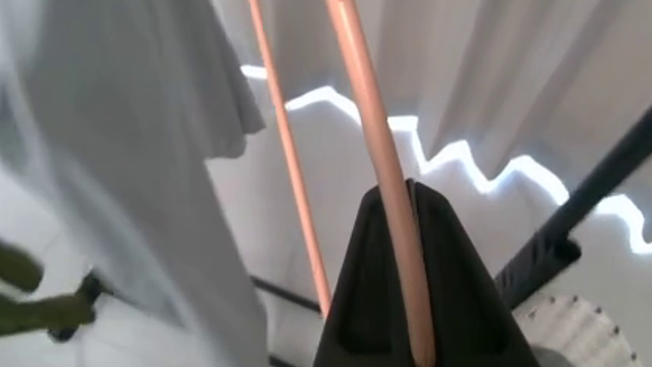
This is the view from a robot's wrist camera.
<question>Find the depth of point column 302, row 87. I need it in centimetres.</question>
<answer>Roughly 140.1 centimetres.</answer>
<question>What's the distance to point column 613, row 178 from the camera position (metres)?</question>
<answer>Roughly 0.333 metres.</answer>
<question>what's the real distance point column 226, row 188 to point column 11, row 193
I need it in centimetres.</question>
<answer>Roughly 50.7 centimetres.</answer>
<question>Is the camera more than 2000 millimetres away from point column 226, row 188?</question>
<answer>No.</answer>
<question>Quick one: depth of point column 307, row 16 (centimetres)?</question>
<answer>Roughly 118.6 centimetres.</answer>
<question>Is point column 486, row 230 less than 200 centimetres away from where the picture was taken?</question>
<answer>Yes.</answer>
